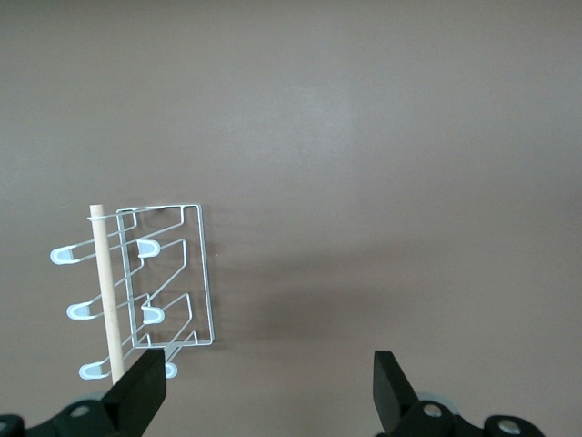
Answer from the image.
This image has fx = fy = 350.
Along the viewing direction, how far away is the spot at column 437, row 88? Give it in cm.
roughly 50.9 centimetres
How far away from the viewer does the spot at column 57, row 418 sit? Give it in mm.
roughly 101 millimetres
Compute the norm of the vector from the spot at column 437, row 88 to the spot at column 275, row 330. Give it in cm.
roughly 44.3 centimetres
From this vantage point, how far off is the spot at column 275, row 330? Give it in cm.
roughly 56.7 centimetres
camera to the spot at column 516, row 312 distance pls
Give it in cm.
roughly 54.7 centimetres
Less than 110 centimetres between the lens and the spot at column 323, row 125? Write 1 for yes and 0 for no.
1
